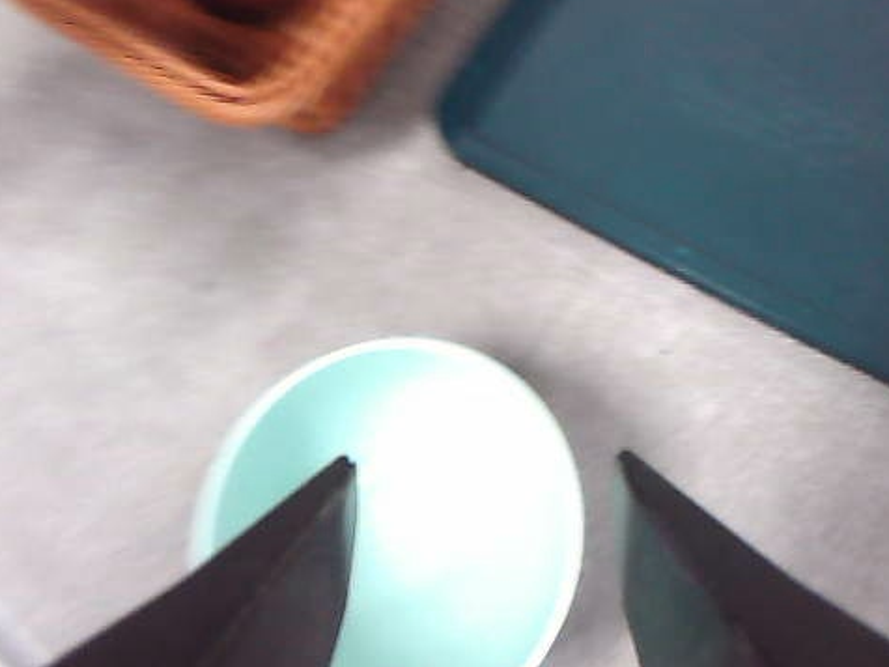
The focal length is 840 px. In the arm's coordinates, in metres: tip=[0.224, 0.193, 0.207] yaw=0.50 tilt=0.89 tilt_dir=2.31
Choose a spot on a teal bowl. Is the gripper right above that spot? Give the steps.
Teal bowl: pixel (467, 548)
Where the gripper would land: (629, 618)
Error right in the picture ~ -0.055 m
Error up in the picture ~ 0.023 m
Picture right, in the arm's axes = (cos(yaw), sin(yaw)) = (cos(0.50), sin(0.50)) = (0.878, 0.479)
Picture up, in the arm's axes = (-sin(yaw), cos(yaw)) = (-0.479, 0.878)
Move = error right * picture right + error up * picture up = -0.055 * (0.878, 0.479) + 0.023 * (-0.479, 0.878) = (-0.059, -0.006) m
Goal = tip + move = (0.224, 0.193) + (-0.059, -0.006) = (0.165, 0.187) m
Length of the move = sqrt((-0.059)**2 + (-0.006)**2) = 0.059 m
Lined up (within 0.02 m)? 0.059 >= 0.02, so no
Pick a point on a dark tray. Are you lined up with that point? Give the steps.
Dark tray: pixel (807, 122)
Where the gripper would land: (629, 618)
Error right in the picture ~ 0.083 m
Error up in the picture ~ 0.178 m
Picture right, in the arm's axes = (cos(yaw), sin(yaw)) = (cos(0.50), sin(0.50)) = (0.878, 0.479)
Picture up, in the arm's axes = (-sin(yaw), cos(yaw)) = (-0.479, 0.878)
Move = error right * picture right + error up * picture up = 0.083 * (0.878, 0.479) + 0.178 * (-0.479, 0.878) = (-0.012, 0.196) m
Goal = tip + move = (0.224, 0.193) + (-0.012, 0.196) = (0.212, 0.389) m
Length of the move = sqrt((-0.012)**2 + 0.196**2) = 0.196 m
Lined up (within 0.02 m)? 0.196 >= 0.02, so no
